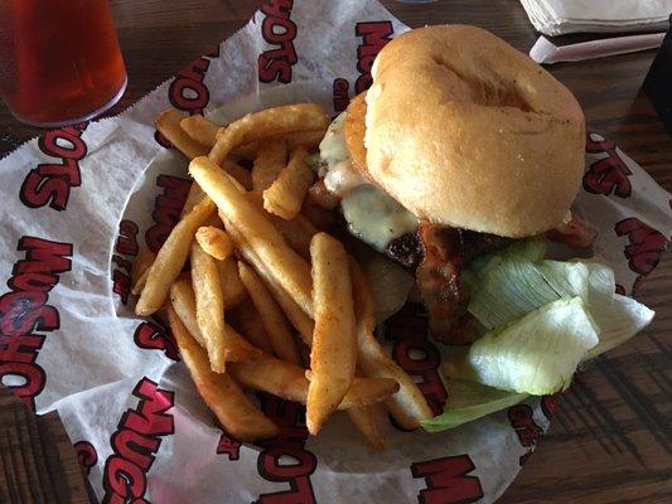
Work out how long the single french fry @ column 329, row 332 is. (in centimetres) Just the number. 8.6
what depth is the lettuce leaf @ column 533, row 328 at
(in centimetres) Just the number. 54.2
Can I get the width of the single french fry @ column 329, row 332? (in centimetres) Just the number. 1.8
How much is the distance from the burger @ column 455, row 161 to the single french fry @ column 329, row 332? (in centimetres) Just the number. 9.5
Hey, how wide's the burger? (in centimetres) Just the number. 11.9
is the lettuce leaf @ column 533, row 328 thinner than 5 centimeters across Nope.
